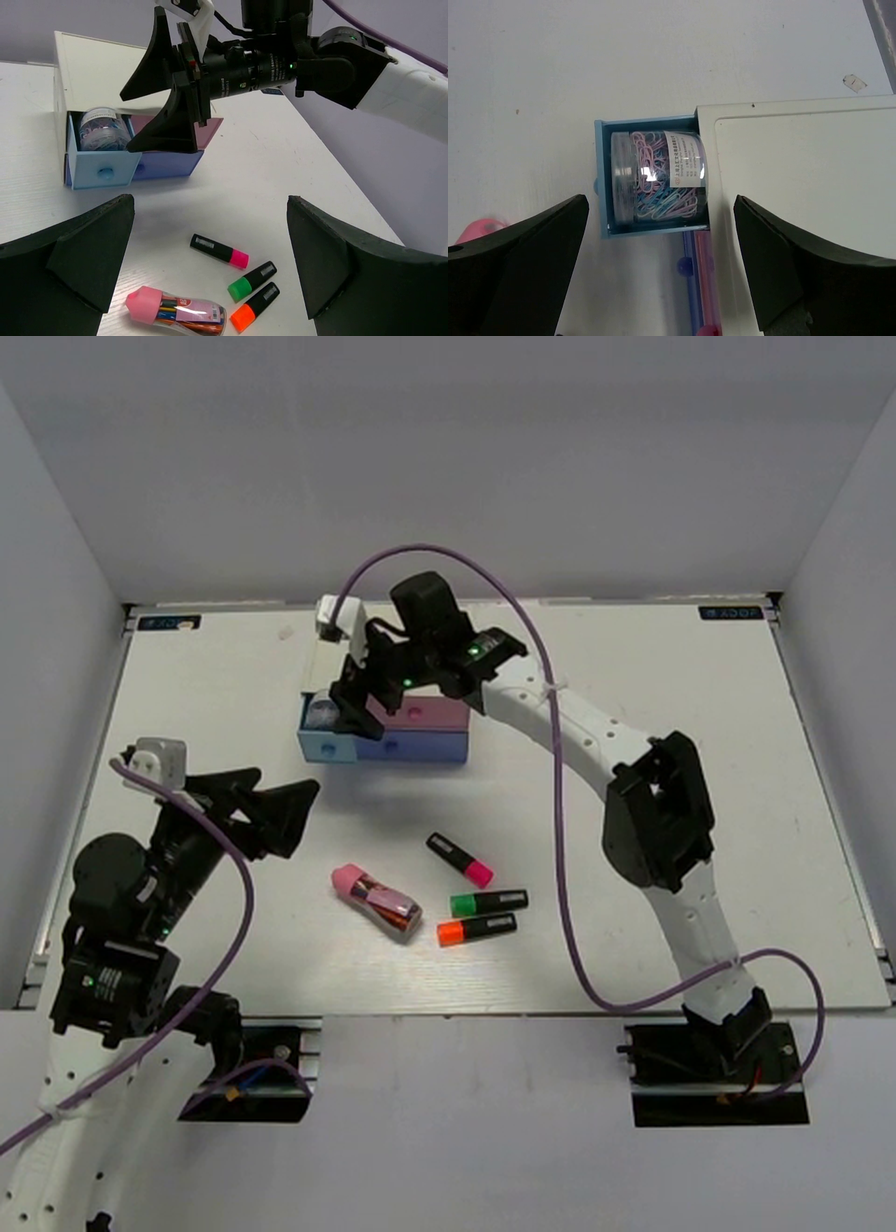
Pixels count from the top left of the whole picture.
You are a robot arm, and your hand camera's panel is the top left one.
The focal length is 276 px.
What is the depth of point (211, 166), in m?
0.602
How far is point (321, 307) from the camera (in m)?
0.098
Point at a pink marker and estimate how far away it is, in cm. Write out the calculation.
Pixel: (219, 251)
Opposite edges: (191, 240), (248, 263)
Size in the image = √((248 - 191)² + (263 - 240)²) = 61 px
Real size ≈ 10.6 cm
Distance = focal length · real size / size in the image = 276 · 10.6 / 61 = 48.0 cm
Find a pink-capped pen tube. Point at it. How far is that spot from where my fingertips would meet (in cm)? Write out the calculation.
Where the fingertips would meet: at (209, 201), depth ≈ 14.9 cm
Pink-capped pen tube: at (176, 312), depth ≈ 35.4 cm
Forward = object depth - fingertip depth = 35.4 - 14.9 = 20.5 cm
Right of the fingertips ≈ -4.9 cm
Down from the fingertips ≈ 16.7 cm
Total distance = √(forward² + right² + down²) = √(20.5² + (-4.9)² + 16.7²) = 26.9 cm
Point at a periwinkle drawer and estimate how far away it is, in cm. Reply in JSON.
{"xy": [164, 166], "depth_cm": 49.7}
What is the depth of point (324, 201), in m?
0.699
